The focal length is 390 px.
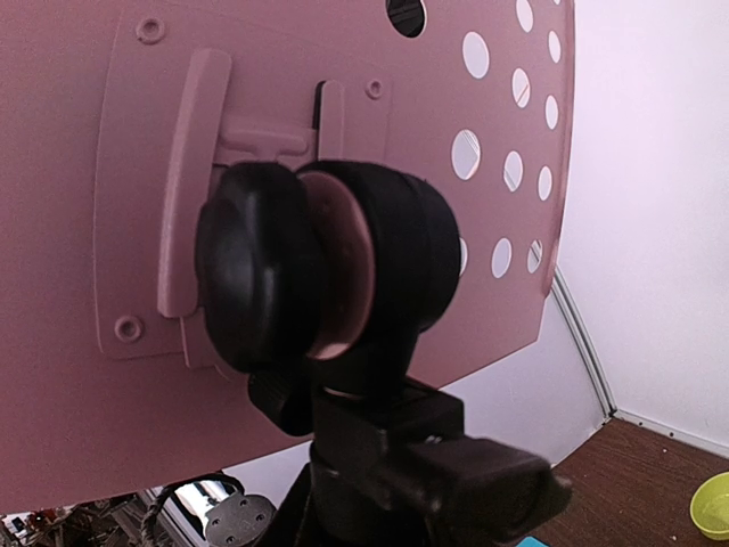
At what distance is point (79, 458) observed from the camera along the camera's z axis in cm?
7.5

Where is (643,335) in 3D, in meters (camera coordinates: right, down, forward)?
(0.517, 0.123, 0.600)

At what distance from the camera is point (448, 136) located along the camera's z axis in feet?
0.430

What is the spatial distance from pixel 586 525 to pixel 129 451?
73.6cm

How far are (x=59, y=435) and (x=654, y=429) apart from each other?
0.911 metres

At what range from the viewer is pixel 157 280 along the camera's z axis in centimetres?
8.2

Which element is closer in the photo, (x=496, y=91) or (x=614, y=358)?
(x=496, y=91)

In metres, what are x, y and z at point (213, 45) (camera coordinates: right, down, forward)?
(-0.036, -0.052, 0.074)

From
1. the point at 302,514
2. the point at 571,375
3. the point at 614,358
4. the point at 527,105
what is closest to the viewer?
the point at 302,514

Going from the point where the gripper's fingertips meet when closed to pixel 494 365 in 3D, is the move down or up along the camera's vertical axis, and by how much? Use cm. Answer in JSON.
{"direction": "down", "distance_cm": 14.6}

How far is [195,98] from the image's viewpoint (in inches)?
2.92

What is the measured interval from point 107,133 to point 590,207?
70.7cm

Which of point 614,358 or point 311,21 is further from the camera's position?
point 614,358

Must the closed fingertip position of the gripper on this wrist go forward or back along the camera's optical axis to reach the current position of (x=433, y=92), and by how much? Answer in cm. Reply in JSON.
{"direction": "forward", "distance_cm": 2.9}

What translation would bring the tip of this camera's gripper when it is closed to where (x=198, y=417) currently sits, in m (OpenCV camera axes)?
(-0.050, -0.013, 0.004)

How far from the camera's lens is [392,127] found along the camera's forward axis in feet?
0.374

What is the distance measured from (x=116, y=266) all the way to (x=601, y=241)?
2.383 feet

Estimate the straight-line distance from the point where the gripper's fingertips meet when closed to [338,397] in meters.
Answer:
0.042

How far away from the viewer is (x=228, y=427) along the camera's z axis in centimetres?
10.2

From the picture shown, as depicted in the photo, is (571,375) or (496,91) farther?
(571,375)

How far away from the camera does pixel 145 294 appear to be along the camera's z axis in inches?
3.17

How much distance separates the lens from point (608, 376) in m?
0.760

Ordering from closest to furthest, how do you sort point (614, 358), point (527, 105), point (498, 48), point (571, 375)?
point (498, 48), point (527, 105), point (614, 358), point (571, 375)

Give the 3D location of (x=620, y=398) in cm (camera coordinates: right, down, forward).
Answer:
(59.0, 30.1, 74.7)

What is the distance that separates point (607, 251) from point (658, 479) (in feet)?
1.434

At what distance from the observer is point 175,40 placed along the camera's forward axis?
6.8cm

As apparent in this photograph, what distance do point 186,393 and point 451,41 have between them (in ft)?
0.467
